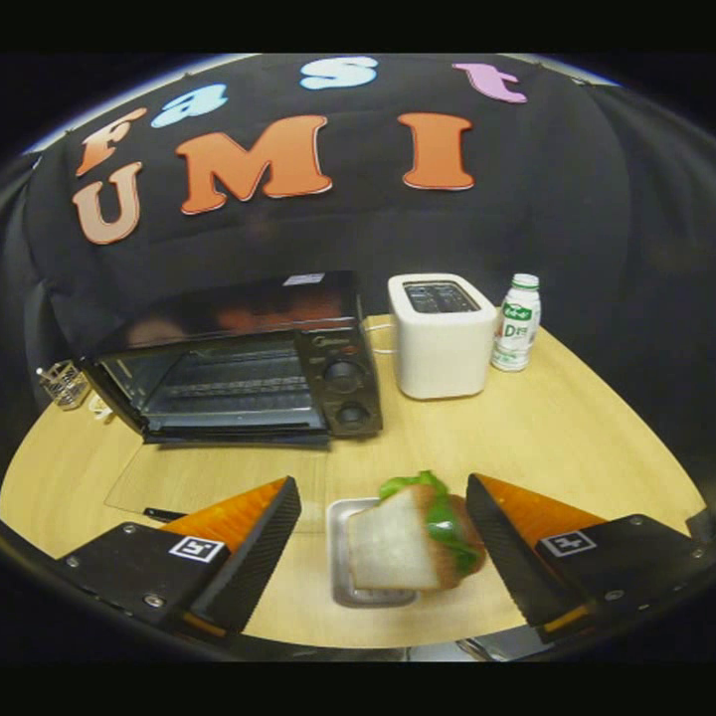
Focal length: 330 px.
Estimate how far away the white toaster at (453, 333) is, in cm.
40.6
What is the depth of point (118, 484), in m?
0.336
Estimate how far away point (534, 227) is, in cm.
67.4
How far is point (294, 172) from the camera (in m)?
0.578
